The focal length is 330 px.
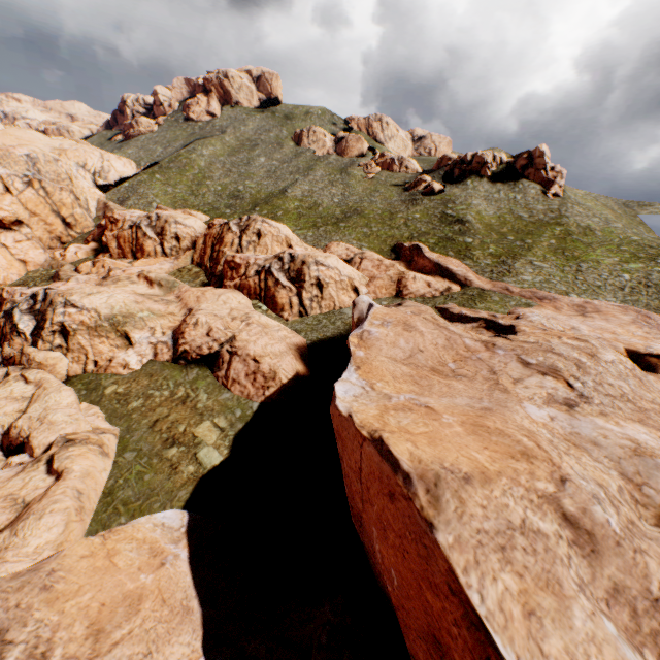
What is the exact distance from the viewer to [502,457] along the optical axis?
12828mm

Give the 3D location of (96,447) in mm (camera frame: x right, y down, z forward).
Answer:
(-15893, 7964, 22453)

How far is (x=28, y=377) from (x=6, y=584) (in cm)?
2220

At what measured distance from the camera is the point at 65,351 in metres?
31.6

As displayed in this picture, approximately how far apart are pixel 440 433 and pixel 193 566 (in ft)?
45.6

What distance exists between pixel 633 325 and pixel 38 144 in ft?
340

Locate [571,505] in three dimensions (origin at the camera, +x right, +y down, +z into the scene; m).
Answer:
(8.25, 6.00, 11.26)

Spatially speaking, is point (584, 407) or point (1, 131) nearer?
point (584, 407)

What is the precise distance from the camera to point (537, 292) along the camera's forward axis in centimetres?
3834

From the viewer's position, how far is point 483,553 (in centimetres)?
944

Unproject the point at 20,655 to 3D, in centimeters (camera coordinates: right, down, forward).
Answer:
(-1023, 1075, 1090)

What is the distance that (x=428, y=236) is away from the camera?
56.7 meters

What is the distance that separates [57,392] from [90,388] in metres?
3.70

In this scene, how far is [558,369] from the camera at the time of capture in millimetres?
20125

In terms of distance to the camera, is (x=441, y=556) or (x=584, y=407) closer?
(x=441, y=556)

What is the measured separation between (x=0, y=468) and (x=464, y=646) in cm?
3065

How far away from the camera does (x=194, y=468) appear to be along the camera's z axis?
22797 millimetres

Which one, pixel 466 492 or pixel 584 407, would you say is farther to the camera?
pixel 584 407

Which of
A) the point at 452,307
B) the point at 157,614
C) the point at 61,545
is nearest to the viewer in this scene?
the point at 157,614

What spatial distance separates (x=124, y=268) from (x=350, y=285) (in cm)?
3322

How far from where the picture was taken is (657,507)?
41.8ft

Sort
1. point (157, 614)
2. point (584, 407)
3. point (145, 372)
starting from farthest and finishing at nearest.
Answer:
point (145, 372) → point (584, 407) → point (157, 614)

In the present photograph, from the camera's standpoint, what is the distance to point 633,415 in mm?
18094
